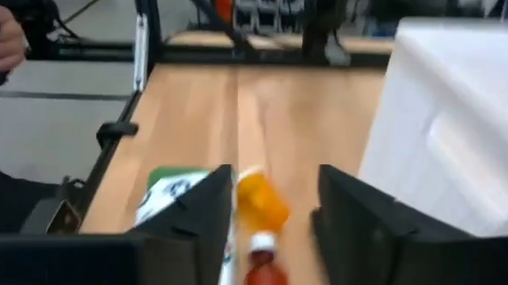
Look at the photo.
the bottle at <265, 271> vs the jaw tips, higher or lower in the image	Lower.
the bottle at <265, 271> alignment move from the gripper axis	Right 0.7 cm, down 17.0 cm.
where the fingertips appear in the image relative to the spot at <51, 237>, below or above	Above.
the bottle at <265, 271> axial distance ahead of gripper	11.2 cm.
